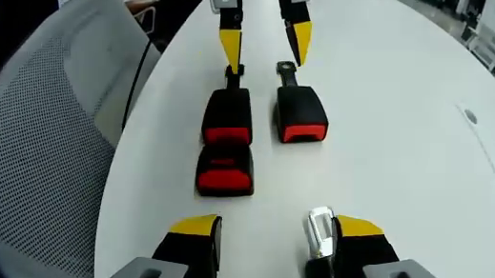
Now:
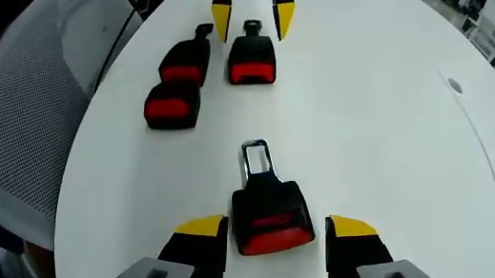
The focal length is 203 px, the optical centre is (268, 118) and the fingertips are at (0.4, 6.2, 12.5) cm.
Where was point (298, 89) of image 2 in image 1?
[338, 136]
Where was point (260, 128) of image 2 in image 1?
[318, 189]
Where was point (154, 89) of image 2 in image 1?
[202, 155]
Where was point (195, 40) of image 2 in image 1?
[231, 89]
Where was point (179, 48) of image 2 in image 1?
[216, 100]
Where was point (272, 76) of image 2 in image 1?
[323, 134]
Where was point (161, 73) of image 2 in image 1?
[205, 134]
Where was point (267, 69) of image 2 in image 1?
[320, 128]
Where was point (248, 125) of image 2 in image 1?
[307, 188]
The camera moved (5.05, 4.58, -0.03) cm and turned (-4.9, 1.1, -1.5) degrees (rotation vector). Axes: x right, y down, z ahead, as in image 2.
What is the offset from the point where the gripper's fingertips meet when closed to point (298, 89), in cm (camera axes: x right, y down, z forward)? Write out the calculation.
Match in image 1: (338, 136)
Lens distortion: too large to triangulate
Depth ≈ 22.4 cm
Right of the camera ≈ 3.3 cm
Down from the camera ≈ -3.4 cm
Offset = (right, down, depth) − fingertips = (3.3, -3.4, 22.4) − (0.4, 6.2, 12.5) = (2.9, -9.6, 9.9) cm
Between the fingers? no
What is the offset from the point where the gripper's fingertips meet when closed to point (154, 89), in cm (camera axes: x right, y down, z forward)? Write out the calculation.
Match in image 1: (202, 155)
Lens distortion: too large to triangulate
Depth ≈ 17.4 cm
Right of the camera ≈ -11.2 cm
Down from the camera ≈ -2.8 cm
Offset = (right, down, depth) − fingertips = (-11.2, -2.8, 17.4) − (0.4, 6.2, 12.5) = (-11.6, -9.0, 4.9) cm
Between the fingers? no
